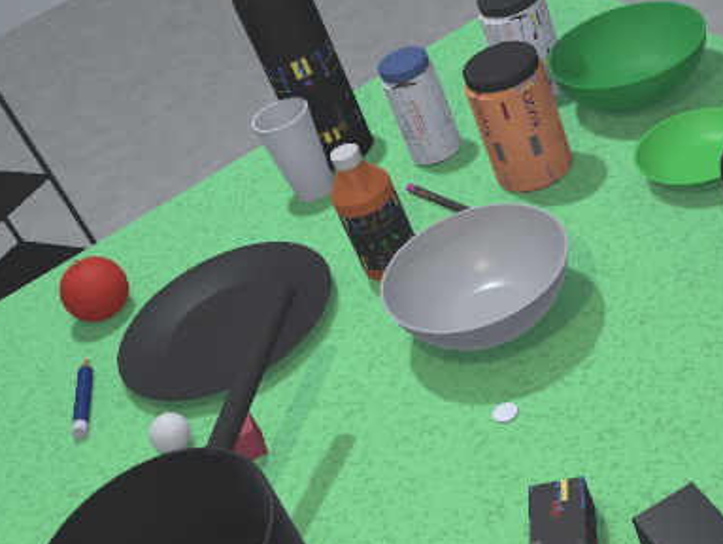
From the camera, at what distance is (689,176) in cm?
116.8

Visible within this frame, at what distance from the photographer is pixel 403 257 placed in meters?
1.145

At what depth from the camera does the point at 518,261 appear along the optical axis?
1.144m

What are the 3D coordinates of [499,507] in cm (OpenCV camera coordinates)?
(11.3, 19.2, 93.0)

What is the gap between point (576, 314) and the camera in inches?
42.33

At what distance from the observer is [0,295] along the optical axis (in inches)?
88.73

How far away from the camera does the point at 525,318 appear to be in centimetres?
102.1

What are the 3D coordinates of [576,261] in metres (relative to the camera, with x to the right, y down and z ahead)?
(0.215, -0.010, 1.136)

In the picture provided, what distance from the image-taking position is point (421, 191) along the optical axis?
51.99 inches

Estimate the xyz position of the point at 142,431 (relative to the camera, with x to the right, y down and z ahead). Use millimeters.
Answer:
(-220, 162, 1184)

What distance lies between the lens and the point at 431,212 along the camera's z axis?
1.299 meters

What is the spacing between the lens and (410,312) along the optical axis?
3.674 ft
